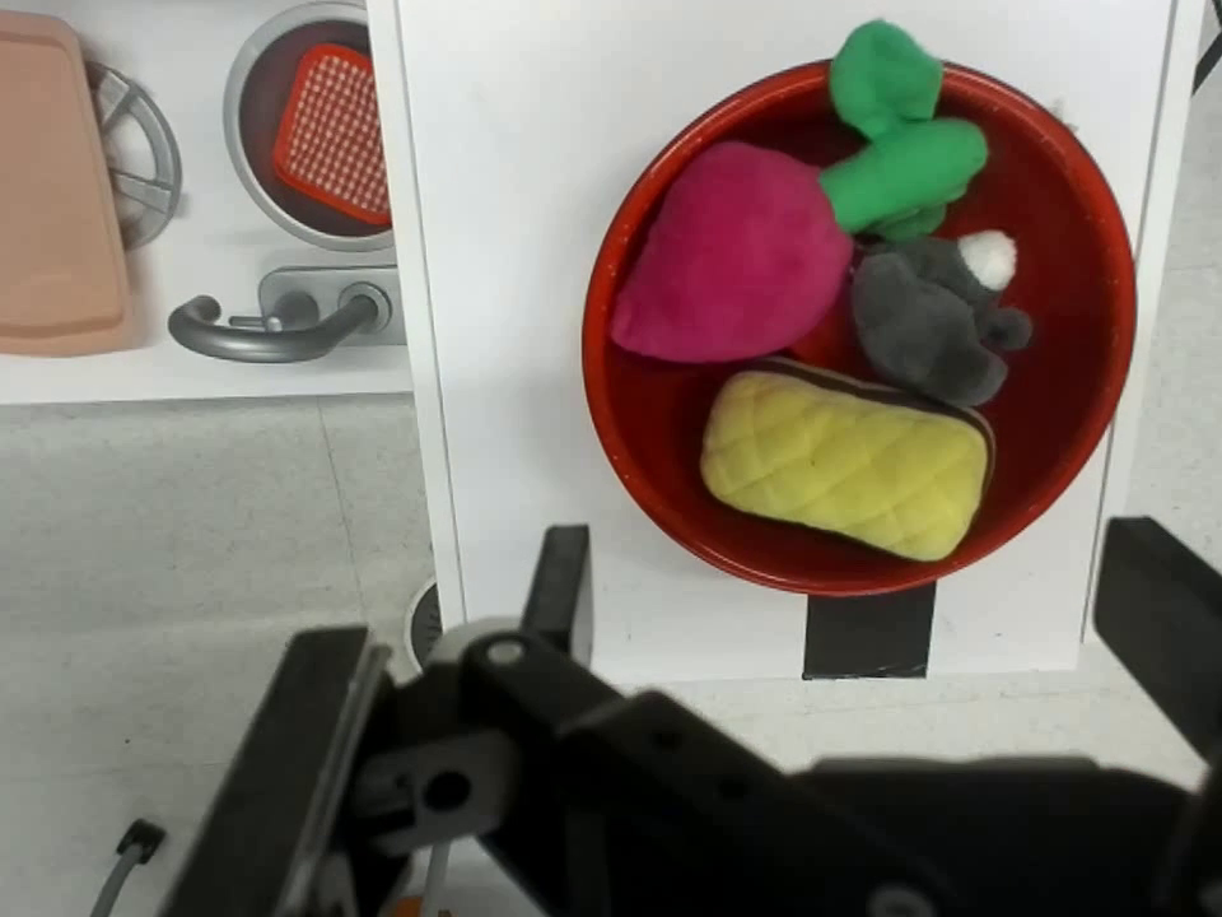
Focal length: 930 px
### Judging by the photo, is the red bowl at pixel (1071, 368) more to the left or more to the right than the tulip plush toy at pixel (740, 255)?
right

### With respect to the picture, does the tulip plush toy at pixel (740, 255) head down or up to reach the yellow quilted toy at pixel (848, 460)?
down

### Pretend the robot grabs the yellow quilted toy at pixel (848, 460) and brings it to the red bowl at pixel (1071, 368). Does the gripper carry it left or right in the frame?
right

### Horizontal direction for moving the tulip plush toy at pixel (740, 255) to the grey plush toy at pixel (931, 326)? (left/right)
right

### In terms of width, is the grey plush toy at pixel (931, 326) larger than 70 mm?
no

